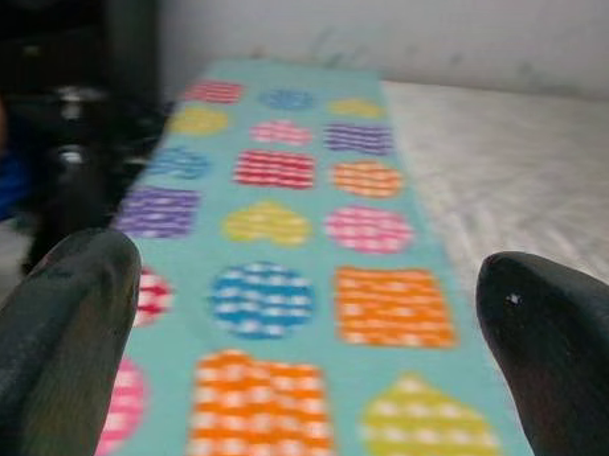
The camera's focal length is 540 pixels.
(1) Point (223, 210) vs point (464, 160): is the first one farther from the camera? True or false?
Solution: false
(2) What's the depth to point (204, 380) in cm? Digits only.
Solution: 50.0
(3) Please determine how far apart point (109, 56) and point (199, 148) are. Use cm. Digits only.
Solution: 29.4
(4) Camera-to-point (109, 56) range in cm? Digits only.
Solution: 101.5
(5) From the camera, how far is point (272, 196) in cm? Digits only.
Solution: 80.8
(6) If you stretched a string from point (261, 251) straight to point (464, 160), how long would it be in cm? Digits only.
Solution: 48.5
